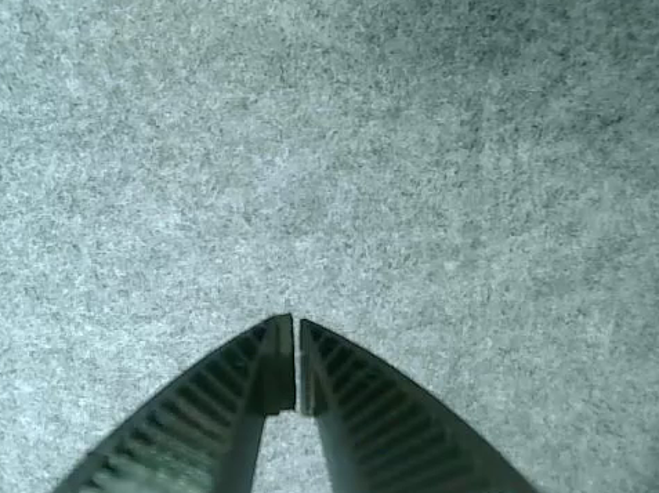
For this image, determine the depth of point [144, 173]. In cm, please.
22.2 cm

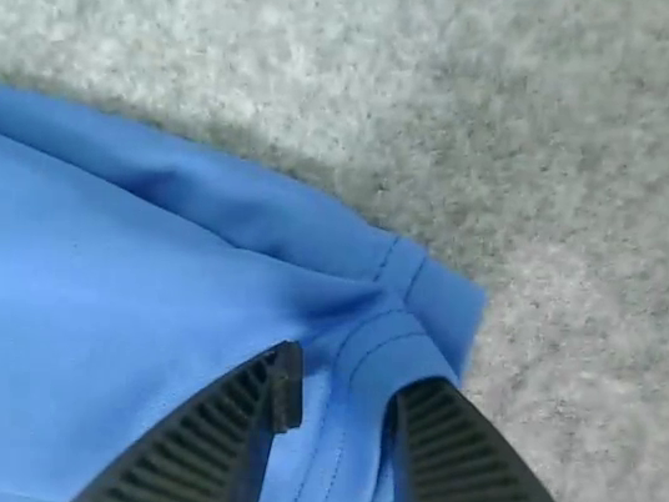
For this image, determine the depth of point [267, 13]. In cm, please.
13.3 cm

